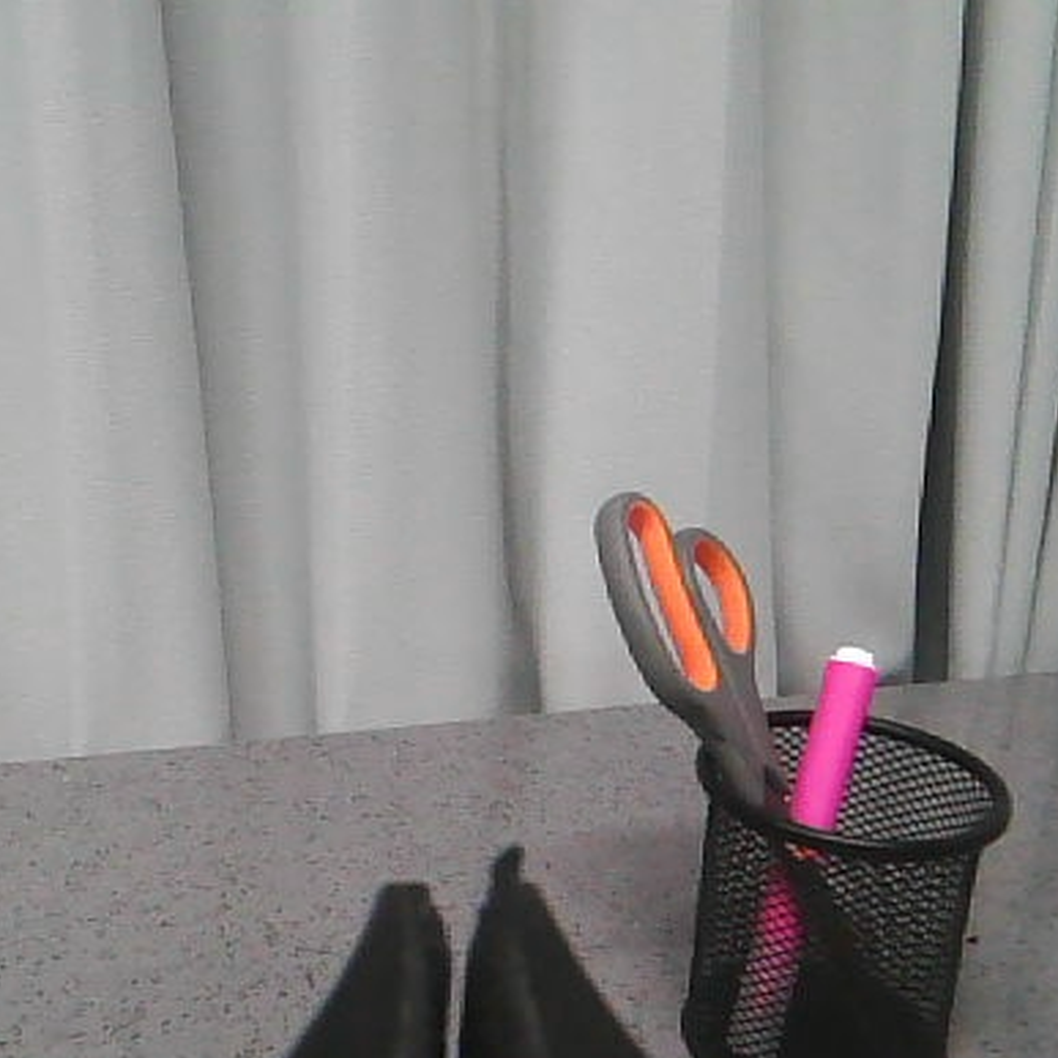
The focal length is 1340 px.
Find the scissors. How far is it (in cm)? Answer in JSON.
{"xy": [693, 657], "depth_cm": 40.2}
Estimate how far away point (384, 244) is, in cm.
57.0
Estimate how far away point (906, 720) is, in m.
0.677
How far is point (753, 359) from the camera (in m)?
0.634
